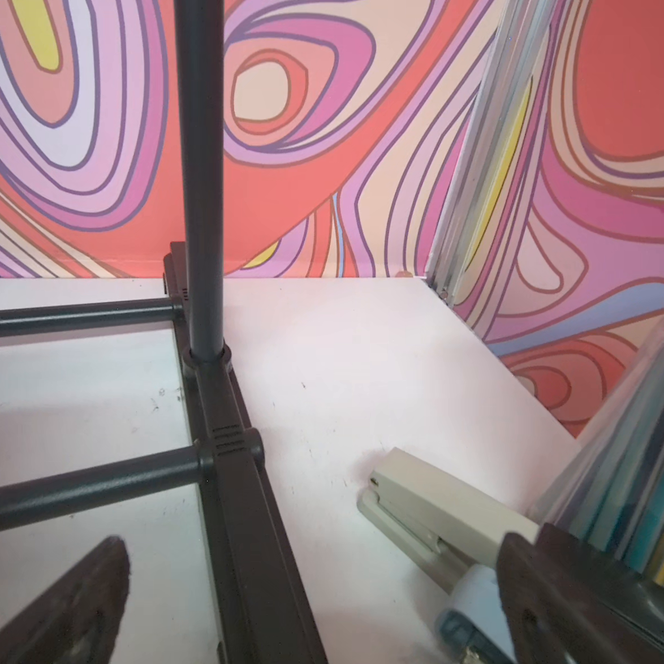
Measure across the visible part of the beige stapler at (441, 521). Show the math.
Actual size ≈ 4.8 cm
Edges: (417, 565), (465, 482)
Size in pixels = √((465 - 417)² + (565 - 482)²) = 96 px
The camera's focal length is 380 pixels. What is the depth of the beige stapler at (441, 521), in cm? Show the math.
Depth = focal length × actual size / size in pixels = 380 × 4.8 / 96 = 19.0 cm
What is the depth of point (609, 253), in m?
0.315
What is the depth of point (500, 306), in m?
0.442
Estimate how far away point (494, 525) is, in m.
0.180
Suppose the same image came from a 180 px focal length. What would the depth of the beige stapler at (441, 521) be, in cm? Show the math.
Depth = focal length × actual size / size in pixels = 180 × 4.8 / 96 = 9.0 cm
